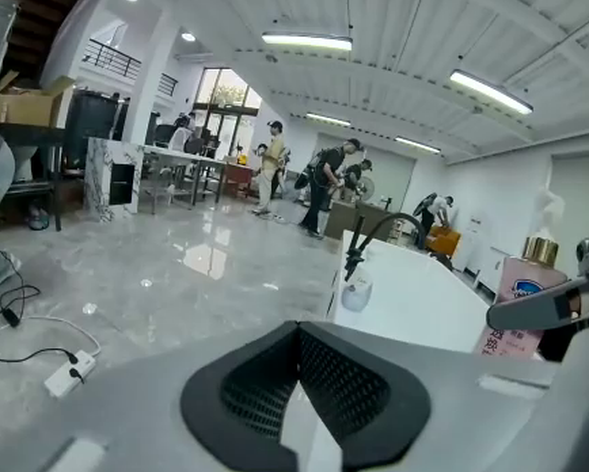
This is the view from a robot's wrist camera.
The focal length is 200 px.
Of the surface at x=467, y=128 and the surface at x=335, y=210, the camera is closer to the surface at x=335, y=210.
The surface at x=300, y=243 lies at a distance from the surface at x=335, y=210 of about 0.6 metres.
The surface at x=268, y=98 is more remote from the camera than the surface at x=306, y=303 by 2.8 metres.
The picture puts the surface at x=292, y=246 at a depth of 2.6 metres.
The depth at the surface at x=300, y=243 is 2.8 metres.
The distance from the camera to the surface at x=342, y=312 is 0.5 metres.
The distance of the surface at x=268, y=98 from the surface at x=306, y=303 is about 4.8 metres.
